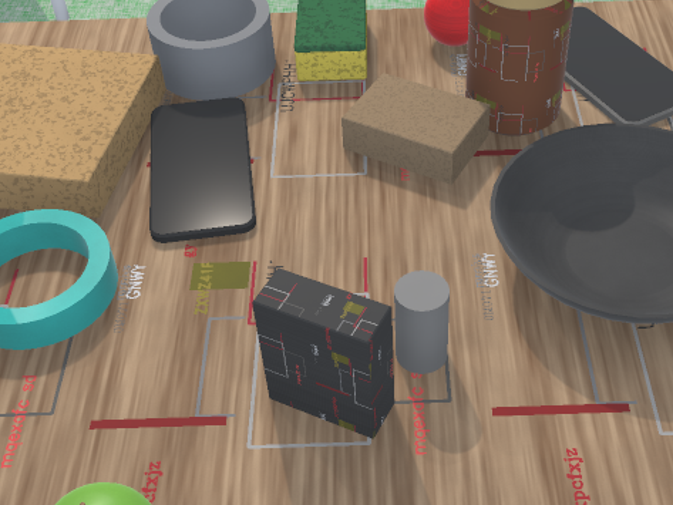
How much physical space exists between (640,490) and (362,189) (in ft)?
0.956

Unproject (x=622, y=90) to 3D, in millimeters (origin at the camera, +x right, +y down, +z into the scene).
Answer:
(221, -125, 760)

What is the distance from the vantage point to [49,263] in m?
0.673

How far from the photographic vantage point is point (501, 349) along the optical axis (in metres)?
0.598

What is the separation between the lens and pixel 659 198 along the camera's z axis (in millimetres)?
670

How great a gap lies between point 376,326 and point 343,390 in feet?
0.172

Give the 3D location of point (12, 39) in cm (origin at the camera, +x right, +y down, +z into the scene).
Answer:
(-27.8, -18.3, 87.2)

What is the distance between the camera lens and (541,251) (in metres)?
0.643

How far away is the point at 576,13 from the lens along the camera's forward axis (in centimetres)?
83.9

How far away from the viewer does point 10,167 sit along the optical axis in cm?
69.3

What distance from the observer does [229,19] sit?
33.01 inches

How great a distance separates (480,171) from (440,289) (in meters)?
0.181

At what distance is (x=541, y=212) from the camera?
2.175 ft

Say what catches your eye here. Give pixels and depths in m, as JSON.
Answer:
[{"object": "cylinder", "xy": [421, 322], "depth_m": 0.555}, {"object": "sponge", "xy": [330, 34], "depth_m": 0.789}]
